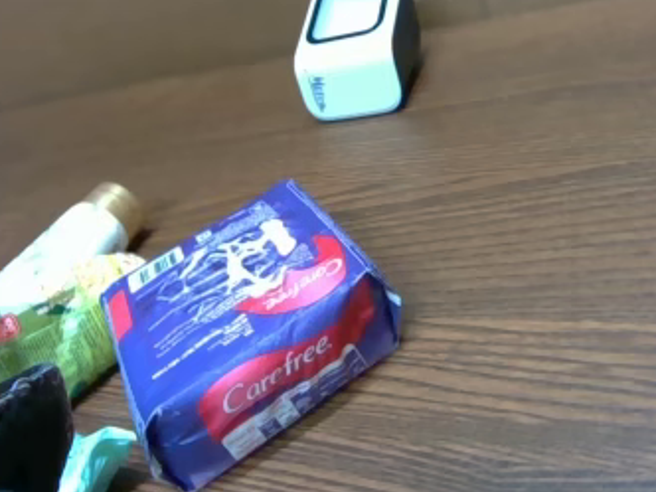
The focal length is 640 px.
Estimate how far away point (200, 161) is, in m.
0.579
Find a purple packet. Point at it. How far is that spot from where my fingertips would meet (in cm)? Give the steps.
Where the fingertips would meet: at (374, 400), depth ≈ 9.5 cm
Purple packet: at (255, 317), depth ≈ 29.5 cm
Forward = object depth - fingertip depth = 29.5 - 9.5 = 20.0 cm
Right of the fingertips ≈ -5.5 cm
Down from the fingertips ≈ 3.5 cm
Distance = sqrt(forward^2 + right^2 + down^2) = sqrt(20.0^2 + (-5.5)^2 + 3.5^2) = 21.0 cm
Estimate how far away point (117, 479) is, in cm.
31.5
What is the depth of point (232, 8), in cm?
73.5
